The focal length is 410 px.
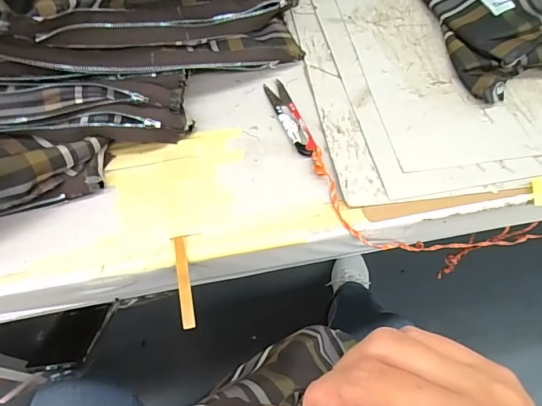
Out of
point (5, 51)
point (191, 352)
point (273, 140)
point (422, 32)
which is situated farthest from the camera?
point (191, 352)

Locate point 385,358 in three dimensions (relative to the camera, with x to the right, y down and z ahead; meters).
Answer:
(0.046, 0.062, 0.165)

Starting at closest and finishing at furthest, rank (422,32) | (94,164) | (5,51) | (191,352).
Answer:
(5,51) < (94,164) < (422,32) < (191,352)

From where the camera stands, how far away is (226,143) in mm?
411

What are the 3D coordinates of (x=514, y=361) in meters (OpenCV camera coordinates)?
(0.624, 0.406, 1.056)

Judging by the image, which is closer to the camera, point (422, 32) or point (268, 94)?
point (268, 94)

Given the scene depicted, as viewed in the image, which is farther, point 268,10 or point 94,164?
point 268,10

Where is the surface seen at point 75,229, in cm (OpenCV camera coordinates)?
(-17.1, 2.4, 36.0)

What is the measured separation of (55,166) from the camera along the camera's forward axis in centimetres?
35.4

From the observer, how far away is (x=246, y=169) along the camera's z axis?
15.68 inches

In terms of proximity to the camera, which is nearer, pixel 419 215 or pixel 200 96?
pixel 419 215

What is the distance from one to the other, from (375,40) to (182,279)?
356 millimetres

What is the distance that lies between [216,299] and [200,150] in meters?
0.721

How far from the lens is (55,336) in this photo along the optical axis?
673 mm

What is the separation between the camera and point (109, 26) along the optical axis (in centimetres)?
35.6

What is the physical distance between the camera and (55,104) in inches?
14.54

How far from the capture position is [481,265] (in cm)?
105.4

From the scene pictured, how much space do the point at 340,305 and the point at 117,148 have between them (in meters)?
0.646

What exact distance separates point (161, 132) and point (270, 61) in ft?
0.470

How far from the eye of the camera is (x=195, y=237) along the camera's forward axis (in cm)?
36.6

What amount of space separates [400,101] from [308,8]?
0.174 meters

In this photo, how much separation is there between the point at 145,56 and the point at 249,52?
4.15 inches

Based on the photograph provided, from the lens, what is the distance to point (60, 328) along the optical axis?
0.678 m
